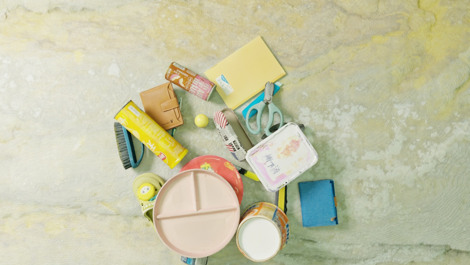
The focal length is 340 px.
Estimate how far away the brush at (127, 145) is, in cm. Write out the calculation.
Edges: (116, 122), (127, 169)
Actual size across the line of sight ≈ 13.8 cm
Size in the image = √((127 − 116)² + (169 − 122)²) = 48 px
Distance = focal length × actual size / size in the image = 340 × 13.8 / 48 = 97.8 cm
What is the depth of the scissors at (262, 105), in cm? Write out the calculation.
Edges: (267, 82), (267, 136)
Actual size across the line of sight ≈ 15.9 cm
Size in the image = 136 − 82 = 54 px
Distance = focal length × actual size / size in the image = 340 × 15.9 / 54 = 100.1 cm
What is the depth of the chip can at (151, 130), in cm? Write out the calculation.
Edges: (121, 109), (181, 160)
Actual size across the line of sight ≈ 21.8 cm
Size in the image = √((181 − 121)² + (160 − 109)²) = 79 px
Distance = focal length × actual size / size in the image = 340 × 21.8 / 79 = 93.8 cm
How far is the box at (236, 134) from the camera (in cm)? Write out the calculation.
Edges: (217, 111), (244, 160)
Actual size across the line of sight ≈ 16.1 cm
Size in the image = √((244 − 217)² + (160 − 111)²) = 56 px
Distance = focal length × actual size / size in the image = 340 × 16.1 / 56 = 97.8 cm
